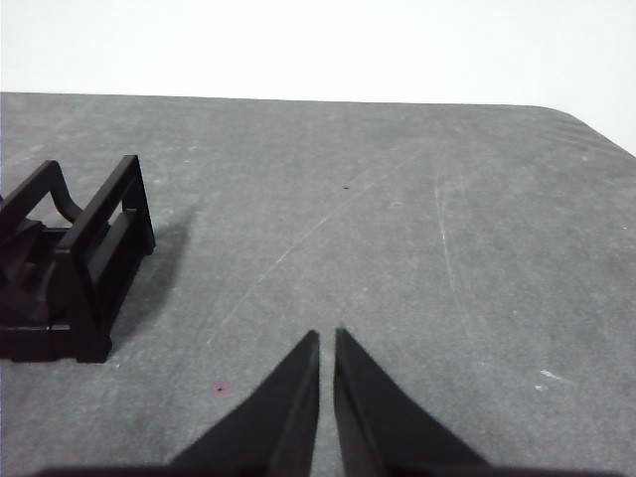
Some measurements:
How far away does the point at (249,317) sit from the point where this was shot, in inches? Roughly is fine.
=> 12 in
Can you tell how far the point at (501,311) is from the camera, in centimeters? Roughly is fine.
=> 32 cm
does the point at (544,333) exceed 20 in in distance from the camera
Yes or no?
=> No
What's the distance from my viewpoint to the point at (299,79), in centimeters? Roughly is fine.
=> 69 cm
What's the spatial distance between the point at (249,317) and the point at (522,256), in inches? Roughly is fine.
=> 9 in
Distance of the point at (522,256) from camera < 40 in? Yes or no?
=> Yes
